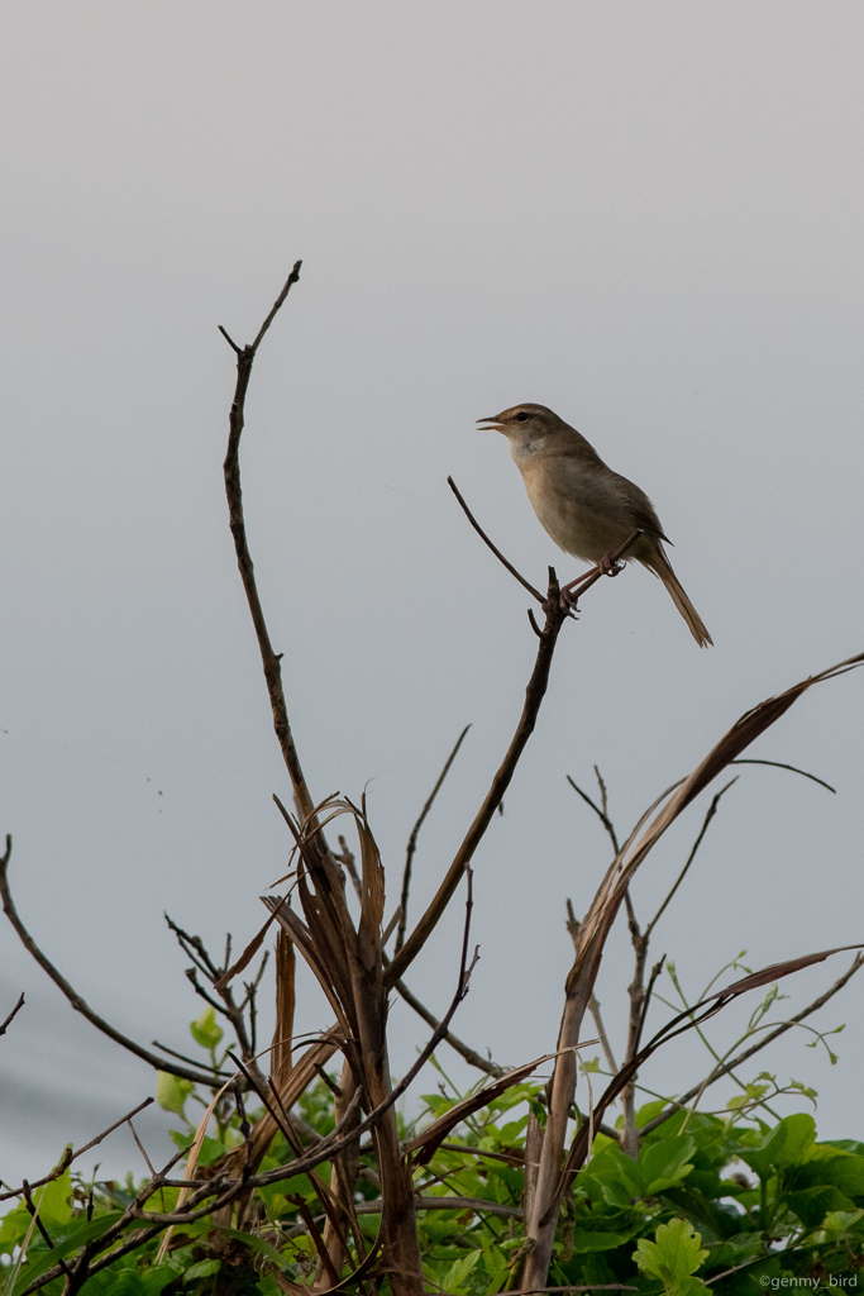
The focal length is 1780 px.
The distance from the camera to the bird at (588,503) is 82 cm.
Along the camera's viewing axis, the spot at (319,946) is 48 cm out.
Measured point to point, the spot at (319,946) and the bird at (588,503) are 38 cm apart.
